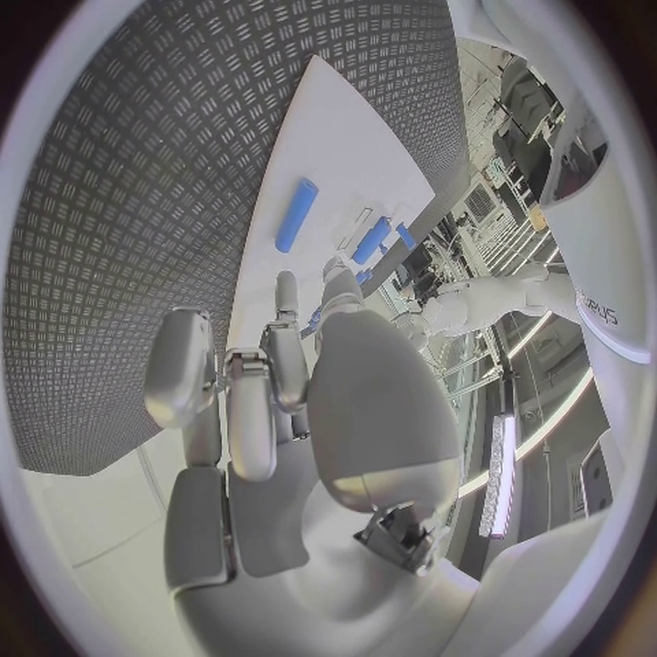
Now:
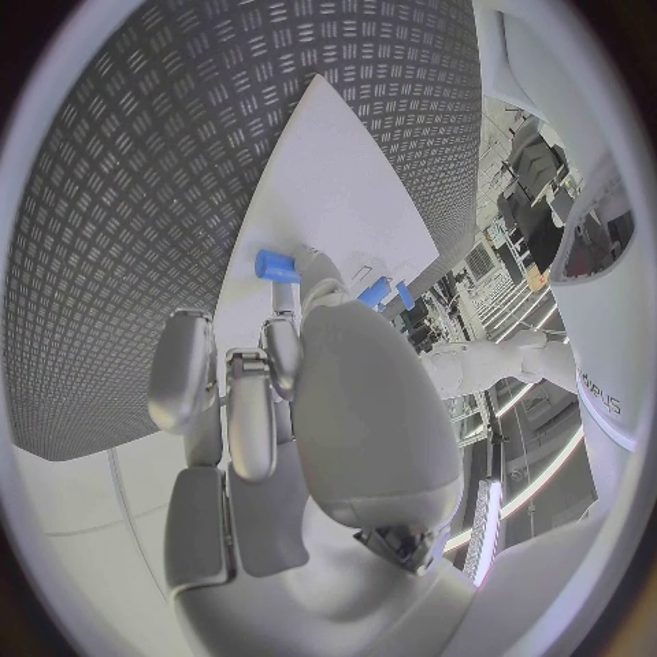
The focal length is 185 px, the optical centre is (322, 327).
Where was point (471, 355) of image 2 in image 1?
[475, 291]
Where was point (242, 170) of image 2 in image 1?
[260, 135]
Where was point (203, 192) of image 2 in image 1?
[230, 156]
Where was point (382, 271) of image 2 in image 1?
[382, 212]
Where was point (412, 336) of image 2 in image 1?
[418, 285]
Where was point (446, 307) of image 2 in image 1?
[449, 249]
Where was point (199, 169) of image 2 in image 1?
[226, 138]
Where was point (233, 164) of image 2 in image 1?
[253, 131]
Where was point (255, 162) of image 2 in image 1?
[270, 127]
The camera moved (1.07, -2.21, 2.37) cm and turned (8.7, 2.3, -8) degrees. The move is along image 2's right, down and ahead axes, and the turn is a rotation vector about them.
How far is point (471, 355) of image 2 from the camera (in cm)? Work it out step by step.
In image 1: (475, 291)
Lens distortion: too large to triangulate
Estimated depth ≈ 33.4 cm
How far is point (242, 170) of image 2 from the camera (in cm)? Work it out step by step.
In image 1: (260, 135)
Lens distortion: too large to triangulate
Estimated depth ≈ 7.5 cm
